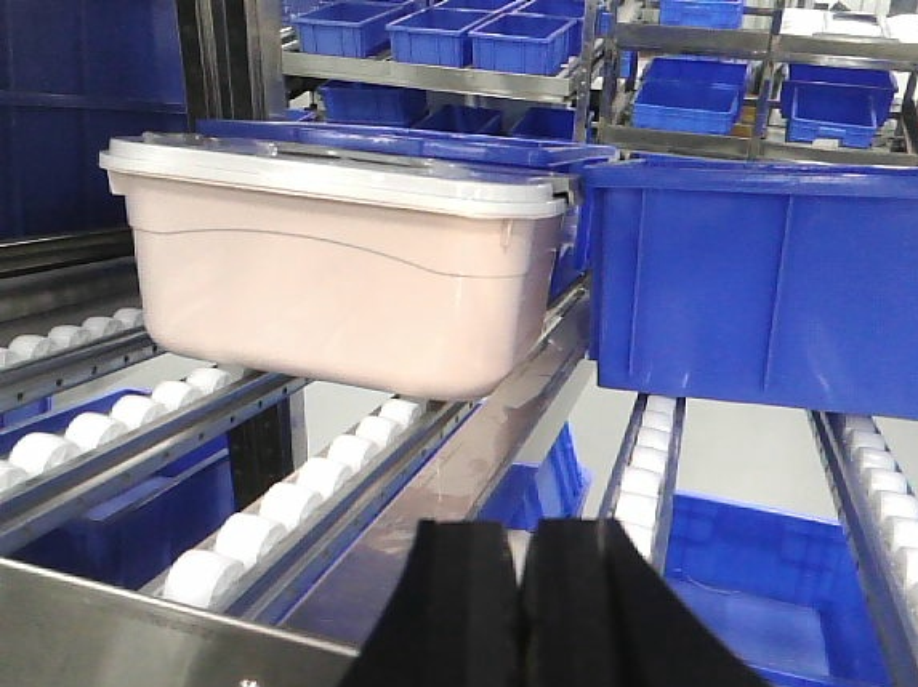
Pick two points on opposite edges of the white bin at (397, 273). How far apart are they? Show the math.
Actual size ≈ 28.9 cm
Edges: (133, 238), (548, 294)
Apparent size = √((548 - 133)² + (294 - 238)²) = 419 px
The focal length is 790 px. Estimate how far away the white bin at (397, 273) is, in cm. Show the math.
Distance = focal length · actual size / apparent size = 790 · 28.9 / 419 = 54.5 cm
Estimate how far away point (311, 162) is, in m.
0.487
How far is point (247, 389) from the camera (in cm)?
58.0
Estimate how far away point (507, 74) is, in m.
2.518
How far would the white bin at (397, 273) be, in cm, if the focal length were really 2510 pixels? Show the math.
Distance = focal length · actual size / apparent size = 2510 · 28.9 / 419 = 173.1 cm
